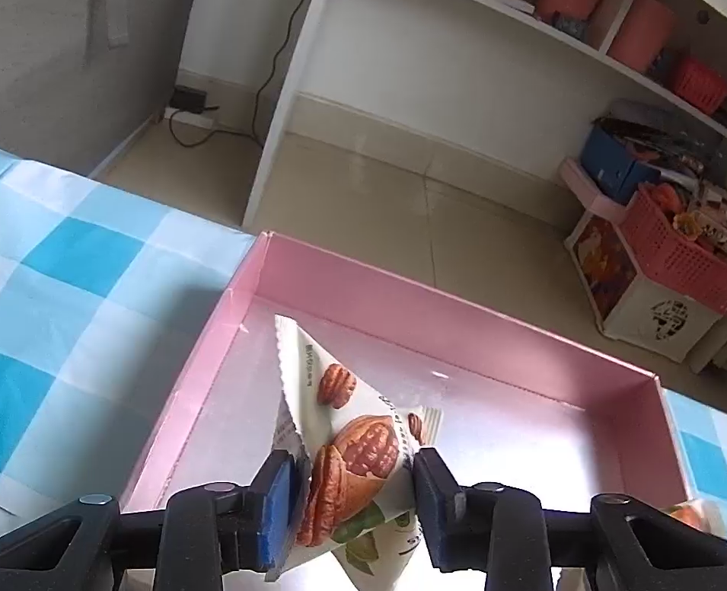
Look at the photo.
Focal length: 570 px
Depth of the spot at (507, 302) from the viewer? Answer in a sentence.
Answer: Seen from the camera, the spot at (507, 302) lies at a depth of 1.038 m.
Depth of the spot at (447, 524) from the viewer? Answer in a sentence.
Answer: Seen from the camera, the spot at (447, 524) lies at a depth of 0.104 m.
Depth of the spot at (451, 248) from the viewer? Answer in a sentence.
Answer: Seen from the camera, the spot at (451, 248) lies at a depth of 1.110 m.
Depth of the spot at (250, 151) from the viewer? Answer in a sentence.
Answer: Seen from the camera, the spot at (250, 151) lies at a depth of 1.113 m.
